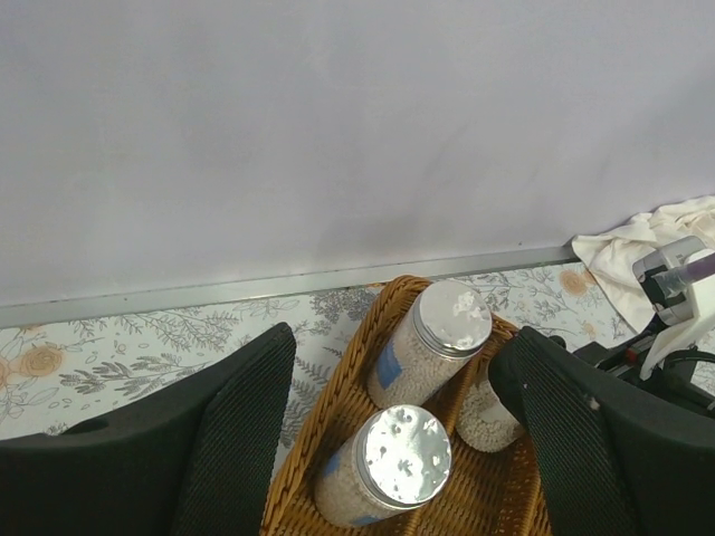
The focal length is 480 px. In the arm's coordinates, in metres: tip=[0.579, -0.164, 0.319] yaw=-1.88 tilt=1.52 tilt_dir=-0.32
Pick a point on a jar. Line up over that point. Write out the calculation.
Jar: pixel (385, 474)
Where the gripper would land: (285, 511)
Gap right in the image ≈ 0.038 m
Gap up in the image ≈ -0.004 m
Image right, in the arm's axes = (cos(yaw), sin(yaw)) = (cos(-1.88), sin(-1.88)) = (-0.304, -0.953)
Image up, in the arm's axes = (-sin(yaw), cos(yaw)) = (0.953, -0.304)
Move = gap right × image right + gap up × image up = 0.038 × (-0.304, -0.953) + (-0.004) × (0.953, -0.304) = (-0.015, -0.035) m
Target = tip + move = (0.579, -0.164) + (-0.015, -0.035) = (0.564, -0.199) m
Distance to move = √((-0.015)² + (-0.035)²) = 0.038 m
Already lined up (within 0.02 m)? 0.038 ≥ 0.02, so no
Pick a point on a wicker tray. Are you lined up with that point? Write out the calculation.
Wicker tray: pixel (488, 503)
Where the gripper would land: (285, 511)
Gap right in the image ≈ 0.178 m
Gap up in the image ≈ 0.019 m
Image right, in the arm's axes = (cos(yaw), sin(yaw)) = (cos(-1.88), sin(-1.88)) = (-0.304, -0.953)
Image up, in the arm's axes = (-sin(yaw), cos(yaw)) = (0.953, -0.304)
Move = gap right × image right + gap up × image up = 0.178 × (-0.304, -0.953) + 0.019 × (0.953, -0.304) = (-0.036, -0.175) m
Target = tip + move = (0.579, -0.164) + (-0.036, -0.175) = (0.543, -0.339) m
Distance to move = √((-0.036)² + (-0.175)²) = 0.179 m
Lined up (within 0.02 m)? 0.179 ≥ 0.02, so no
